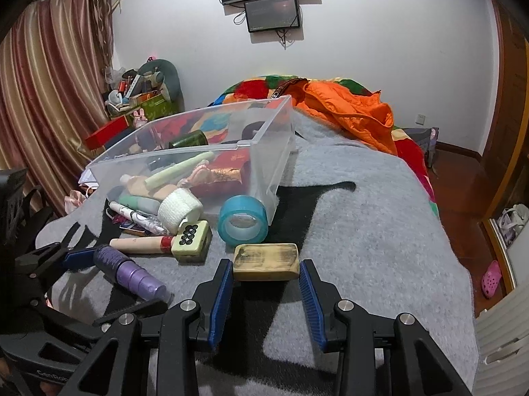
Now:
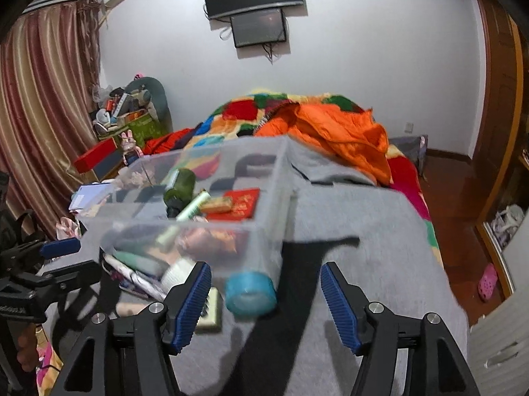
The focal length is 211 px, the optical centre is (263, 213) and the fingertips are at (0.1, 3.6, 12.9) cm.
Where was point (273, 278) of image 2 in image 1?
[267, 208]
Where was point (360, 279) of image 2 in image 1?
[355, 219]
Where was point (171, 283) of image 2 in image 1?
[167, 208]
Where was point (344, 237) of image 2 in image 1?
[341, 182]
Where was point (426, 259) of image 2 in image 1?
[426, 214]
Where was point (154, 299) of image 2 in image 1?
[151, 233]
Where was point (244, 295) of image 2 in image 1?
[234, 217]
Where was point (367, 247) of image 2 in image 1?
[364, 193]
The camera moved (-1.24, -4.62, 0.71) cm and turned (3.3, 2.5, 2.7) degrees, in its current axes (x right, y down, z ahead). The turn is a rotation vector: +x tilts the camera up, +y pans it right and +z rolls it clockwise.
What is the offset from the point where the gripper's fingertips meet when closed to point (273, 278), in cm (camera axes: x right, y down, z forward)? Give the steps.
Same point in image 1: (267, 208)
Lens distortion: small
With the camera's turn undone = (267, 208) rotated by (-3.3, -2.5, -2.7) degrees = (258, 220)
Parallax in y = 220 − 278 = -58 px
Pixels from centre = 220 − 213 = 7 px
Depth = (focal length × move down − pixels from centre × move ahead) / parallax = (211 × (-4.62) − 7 × 0.71) / (-58) = (-974.82 − 4.97) / (-58) = -979.79 / (-58) = 16.9 cm
Right of the camera ≈ 0.8 cm
Down from the camera ≈ 5.4 cm
From the fingertips = (right, down, depth) − fingertips = (0.8, 5.4, 16.9) − (0.1, 3.6, 12.9) = (0.7, 1.8, 4.0) cm
Between the fingers? no
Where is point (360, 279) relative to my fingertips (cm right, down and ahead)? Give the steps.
Same point in image 1: (355, 219)
Lens distortion: too large to triangulate
Estimated depth ≈ 16.4 cm
Right of the camera ≈ 8.5 cm
Down from the camera ≈ 5.7 cm
From the fingertips = (right, down, depth) − fingertips = (8.5, 5.7, 16.4) − (0.1, 3.6, 12.9) = (8.4, 2.1, 3.5) cm
Between the fingers? no
